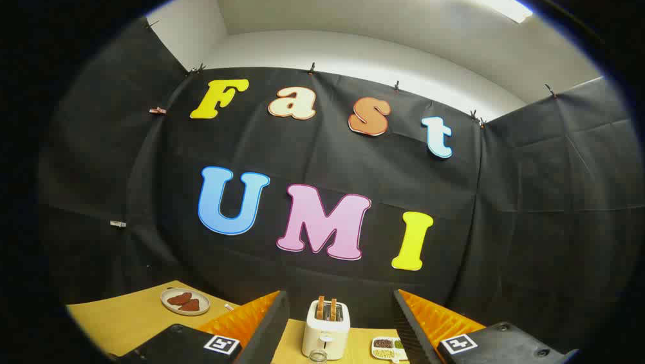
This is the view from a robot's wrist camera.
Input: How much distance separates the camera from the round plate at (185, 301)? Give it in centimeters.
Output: 53.6
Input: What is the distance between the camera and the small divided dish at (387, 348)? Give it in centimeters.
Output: 42.4
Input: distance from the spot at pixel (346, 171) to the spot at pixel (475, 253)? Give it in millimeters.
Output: 757
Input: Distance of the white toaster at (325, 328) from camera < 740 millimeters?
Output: Yes.
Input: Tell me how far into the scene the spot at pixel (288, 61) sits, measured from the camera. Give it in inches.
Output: 47.5
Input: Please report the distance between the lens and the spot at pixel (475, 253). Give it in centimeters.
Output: 74.5
